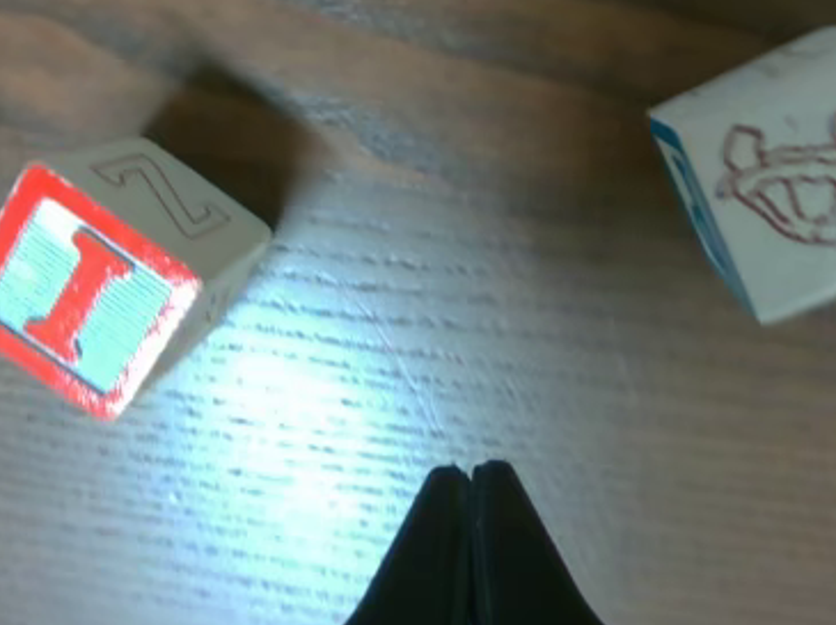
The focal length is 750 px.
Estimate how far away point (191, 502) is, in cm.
15.0
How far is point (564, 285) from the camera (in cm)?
13.1
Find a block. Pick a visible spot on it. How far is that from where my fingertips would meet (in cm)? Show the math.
Where the fingertips would meet: at (458, 520), depth ≈ 9.5 cm
Block: at (124, 248), depth ≈ 10.5 cm
Forward = object depth - fingertip depth = 10.5 - 9.5 = 1.0 cm
Right of the fingertips ≈ -4.7 cm
Down from the fingertips ≈ -3.5 cm
Distance = √(forward² + right² + down²) = √(1.0² + (-4.7)² + (-3.5)²) = 5.9 cm
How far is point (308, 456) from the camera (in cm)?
14.5
